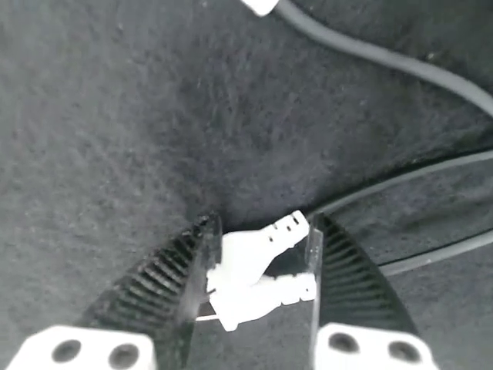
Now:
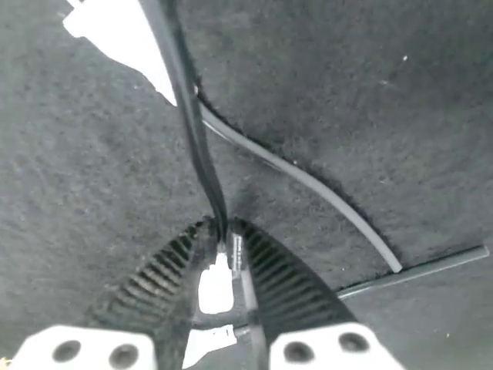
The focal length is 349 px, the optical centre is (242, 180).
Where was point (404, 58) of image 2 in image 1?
out of view
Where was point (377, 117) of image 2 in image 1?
out of view
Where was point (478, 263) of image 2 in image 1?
out of view
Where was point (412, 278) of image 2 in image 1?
out of view
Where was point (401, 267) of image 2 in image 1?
out of view
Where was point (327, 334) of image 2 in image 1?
on the gripper
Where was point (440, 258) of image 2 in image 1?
out of view
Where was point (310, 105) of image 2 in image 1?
out of view
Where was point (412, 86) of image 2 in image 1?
out of view
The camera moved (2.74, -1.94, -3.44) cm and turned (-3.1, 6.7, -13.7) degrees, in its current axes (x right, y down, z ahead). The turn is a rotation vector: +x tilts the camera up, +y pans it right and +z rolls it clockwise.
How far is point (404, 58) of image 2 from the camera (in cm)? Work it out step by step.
In image 1: out of view, so can't triangulate
Estimated depth: about 11.0 cm
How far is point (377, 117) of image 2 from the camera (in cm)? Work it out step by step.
In image 1: out of view, so can't triangulate
Estimated depth: about 12.2 cm
